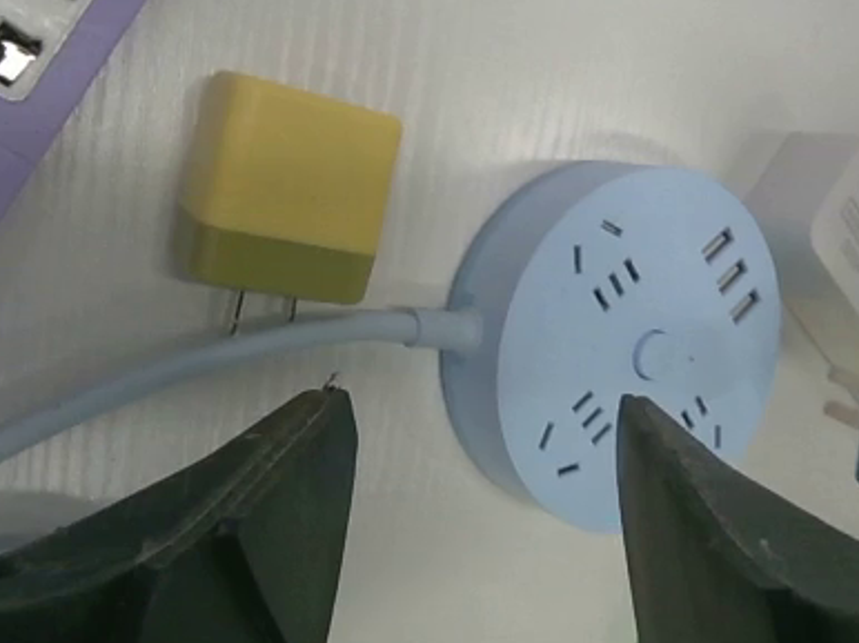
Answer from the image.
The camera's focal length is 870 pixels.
Would the yellow plug get closer to the centre if the camera's view shifted right?
No
Sorting detections by x descending, would the yellow plug come before or after an object sitting exactly at the image centre?
After
Suppose a robot drags the round light-blue power strip a little to the left. Relative to the image, is that away from the centre or toward the centre?
Toward the centre
